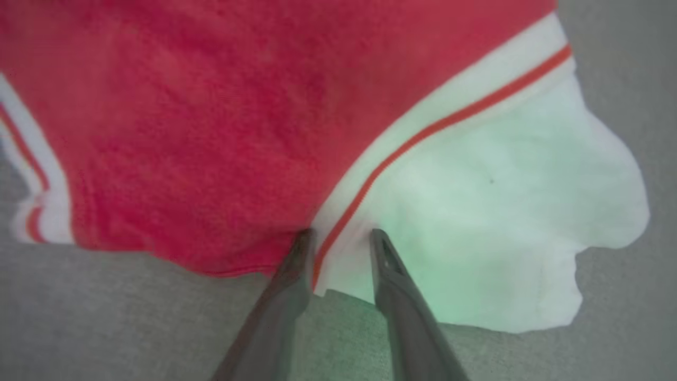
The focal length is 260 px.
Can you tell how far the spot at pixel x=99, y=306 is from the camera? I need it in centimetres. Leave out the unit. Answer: 9.1
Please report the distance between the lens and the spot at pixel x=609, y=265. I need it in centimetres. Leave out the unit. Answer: 14.6
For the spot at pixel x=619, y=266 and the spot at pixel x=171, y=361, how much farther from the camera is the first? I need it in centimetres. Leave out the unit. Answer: 5.3
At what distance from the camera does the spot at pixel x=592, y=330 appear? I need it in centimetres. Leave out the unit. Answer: 14.3
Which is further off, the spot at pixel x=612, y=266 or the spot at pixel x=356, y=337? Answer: spot at pixel x=612, y=266
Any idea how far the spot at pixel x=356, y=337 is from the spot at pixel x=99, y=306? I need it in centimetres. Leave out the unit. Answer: 10.0
